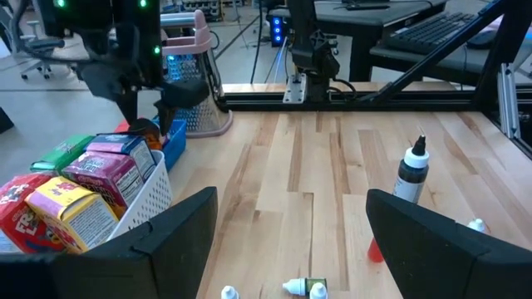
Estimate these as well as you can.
How far left/right must the TCP travel to sit in line with the blue bin at (x=174, y=146)? 18.8 cm left.
Ignoring left-right and up-down, how far ahead of the fingers along the tool axis is the blue bin at (x=174, y=146)? Roughly 38.6 cm ahead of the tips.
How far do I need to slide sideways to line up with the small bottle at (x=409, y=183)? Estimate: 17.5 cm right.
How far must the jaws travel forward to reach the level of the small bottle at (x=409, y=183)? Looks like 22.3 cm.
